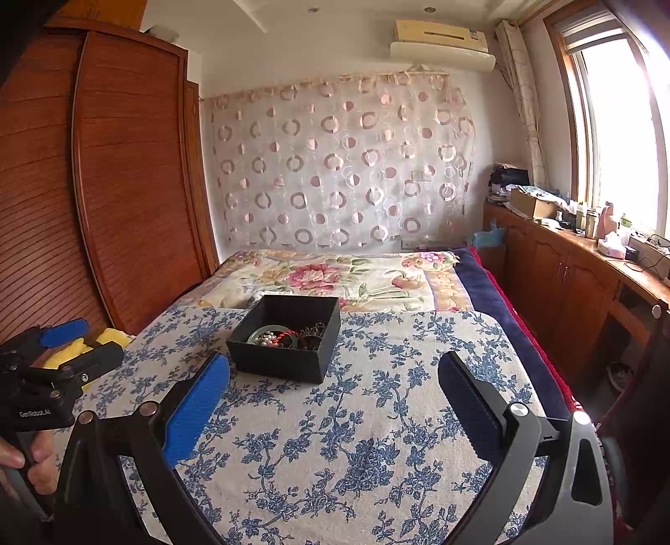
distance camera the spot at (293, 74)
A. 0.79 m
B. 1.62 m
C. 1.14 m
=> B
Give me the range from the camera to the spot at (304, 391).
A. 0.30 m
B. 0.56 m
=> A
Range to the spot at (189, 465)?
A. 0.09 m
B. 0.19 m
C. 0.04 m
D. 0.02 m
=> B
